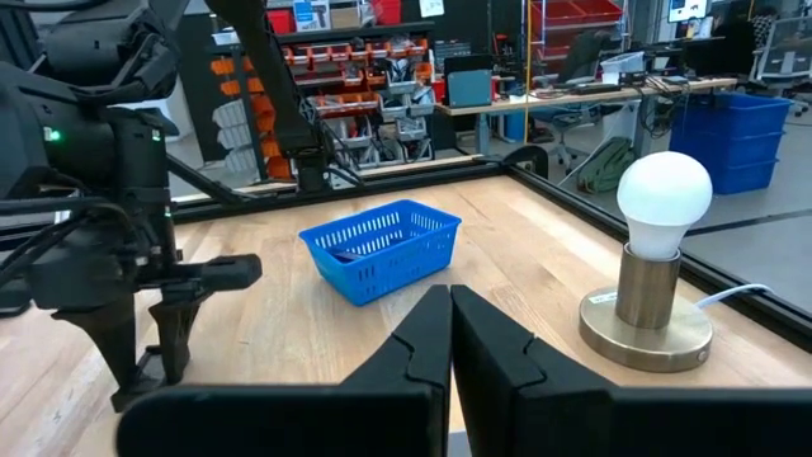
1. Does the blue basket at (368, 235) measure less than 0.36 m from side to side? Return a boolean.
true
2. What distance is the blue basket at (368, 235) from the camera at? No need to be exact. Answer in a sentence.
The depth of the blue basket at (368, 235) is 0.50 m.
